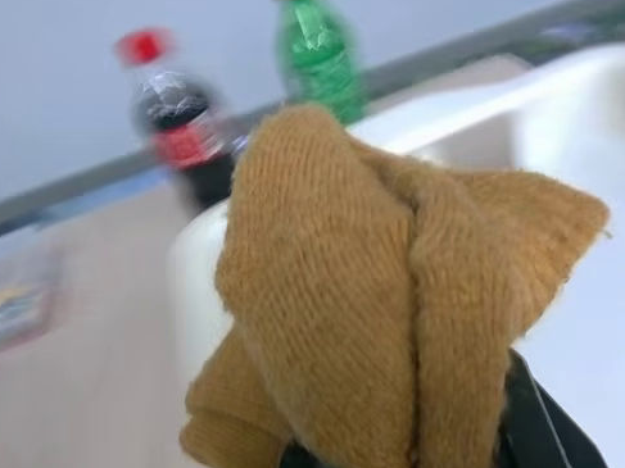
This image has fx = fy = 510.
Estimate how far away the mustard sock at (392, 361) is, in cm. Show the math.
Actual size ≈ 3.7 cm
Opposite edges: (222, 301), (505, 401)
Size in the image = sqrt((505 - 222)^2 + (401 - 301)^2) = 300 px
Distance from the camera = focal length * actual size / size in the image = 510 * 3.7 / 300 = 6.3 cm
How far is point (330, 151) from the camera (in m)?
0.077
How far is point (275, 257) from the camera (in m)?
0.064
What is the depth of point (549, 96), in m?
0.270
